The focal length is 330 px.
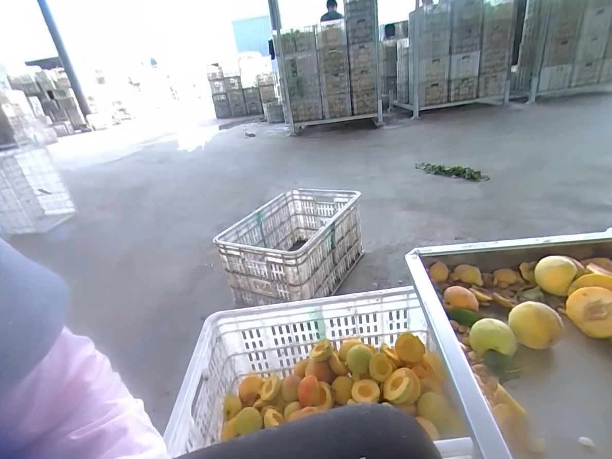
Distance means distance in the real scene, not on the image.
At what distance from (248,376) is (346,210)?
702 millimetres

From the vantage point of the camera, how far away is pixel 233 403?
2.567 ft

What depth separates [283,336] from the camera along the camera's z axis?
2.671ft

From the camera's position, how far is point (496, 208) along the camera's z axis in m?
1.831

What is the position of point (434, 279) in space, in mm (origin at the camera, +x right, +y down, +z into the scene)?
(212, 83, 544)

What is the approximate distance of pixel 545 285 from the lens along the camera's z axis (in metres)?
0.484

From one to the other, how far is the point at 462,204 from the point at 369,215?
59.3 centimetres

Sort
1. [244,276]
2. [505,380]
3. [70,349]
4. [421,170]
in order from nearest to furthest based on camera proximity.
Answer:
[70,349] → [505,380] → [244,276] → [421,170]

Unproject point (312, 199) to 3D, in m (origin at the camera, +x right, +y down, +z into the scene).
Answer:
(0.032, -0.135, 1.507)

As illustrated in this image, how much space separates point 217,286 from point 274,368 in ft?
2.171

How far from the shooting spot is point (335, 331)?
31.96 inches

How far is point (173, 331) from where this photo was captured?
1.328 metres

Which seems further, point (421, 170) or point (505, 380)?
point (421, 170)

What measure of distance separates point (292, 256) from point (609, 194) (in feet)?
5.786

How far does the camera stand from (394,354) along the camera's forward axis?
0.781 m

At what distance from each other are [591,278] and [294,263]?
2.324ft

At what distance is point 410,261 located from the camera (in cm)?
53.6

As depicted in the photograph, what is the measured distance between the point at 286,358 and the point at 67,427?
2.145 feet

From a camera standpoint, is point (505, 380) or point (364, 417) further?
point (505, 380)

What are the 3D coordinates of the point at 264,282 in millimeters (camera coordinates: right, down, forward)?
(-141, 182, 1130)

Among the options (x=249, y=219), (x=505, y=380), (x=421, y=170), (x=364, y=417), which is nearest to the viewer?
(x=364, y=417)

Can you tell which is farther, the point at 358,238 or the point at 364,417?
the point at 358,238

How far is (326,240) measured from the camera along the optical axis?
1.161m
